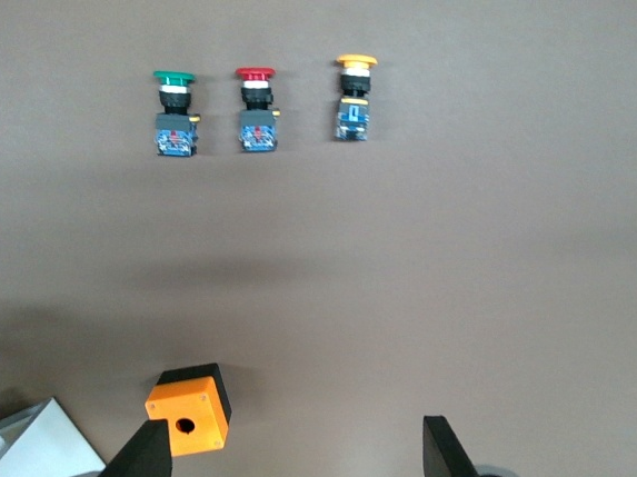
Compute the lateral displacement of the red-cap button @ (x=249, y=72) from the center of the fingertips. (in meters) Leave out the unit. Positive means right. -0.057
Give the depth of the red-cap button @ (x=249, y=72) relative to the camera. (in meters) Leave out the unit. 0.399
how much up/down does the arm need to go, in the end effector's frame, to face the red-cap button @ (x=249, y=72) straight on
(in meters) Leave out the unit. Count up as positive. +0.213
